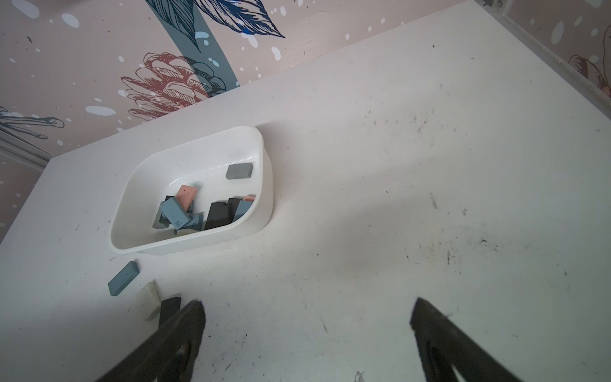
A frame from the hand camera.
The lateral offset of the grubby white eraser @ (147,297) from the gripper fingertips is 23 cm left.
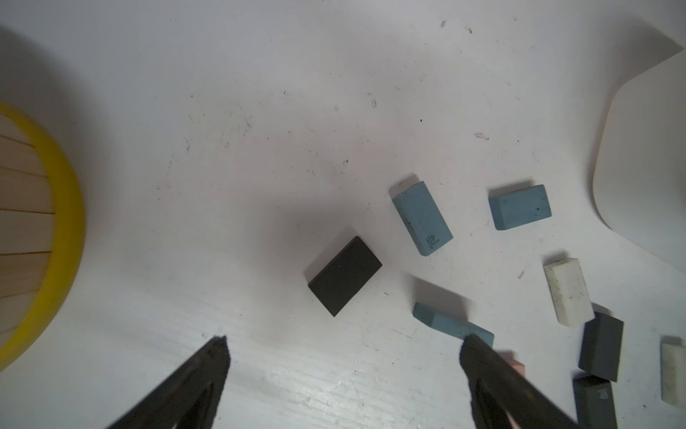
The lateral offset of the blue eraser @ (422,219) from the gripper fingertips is 6 cm right.
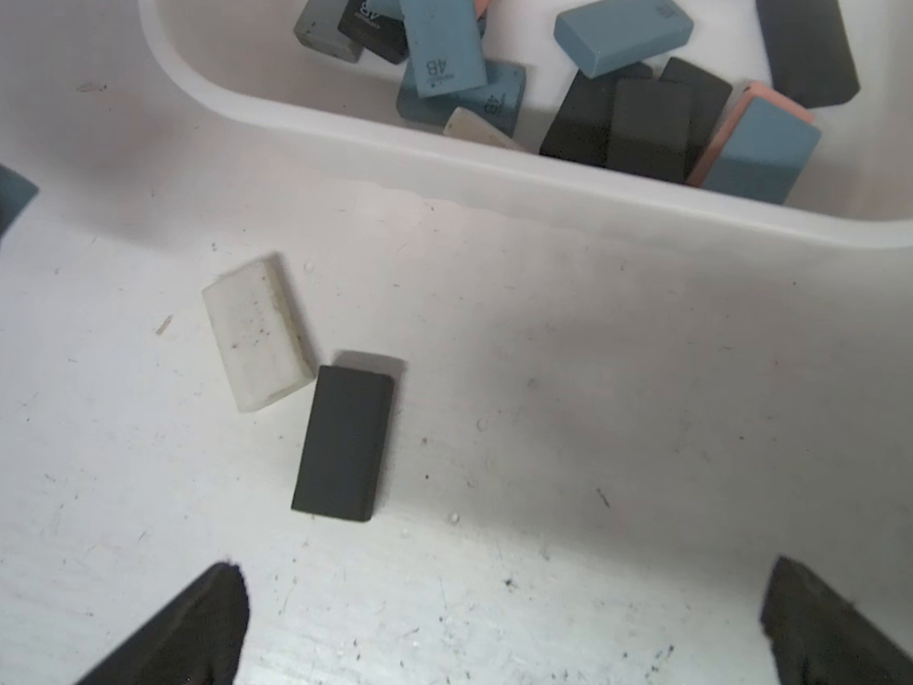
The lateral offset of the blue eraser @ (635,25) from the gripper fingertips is 5 cm right.
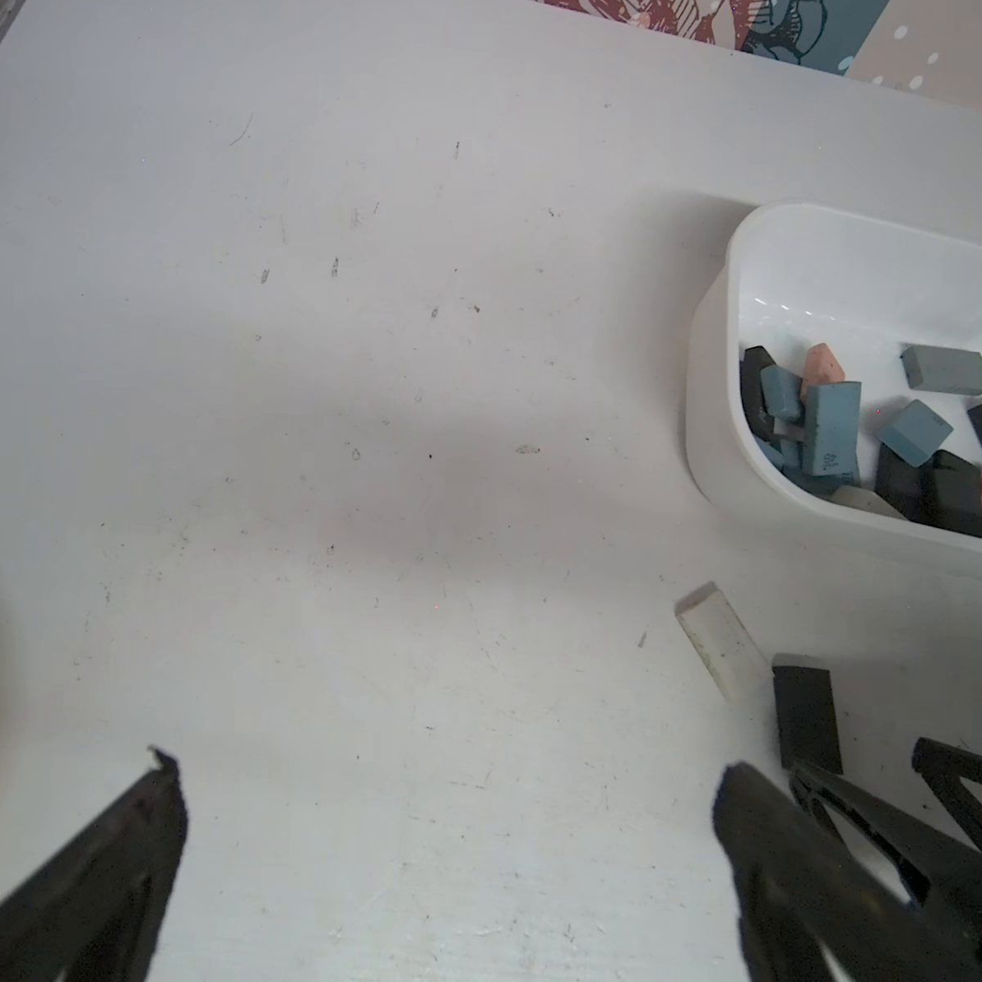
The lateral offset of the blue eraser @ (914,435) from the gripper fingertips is 26 cm right.
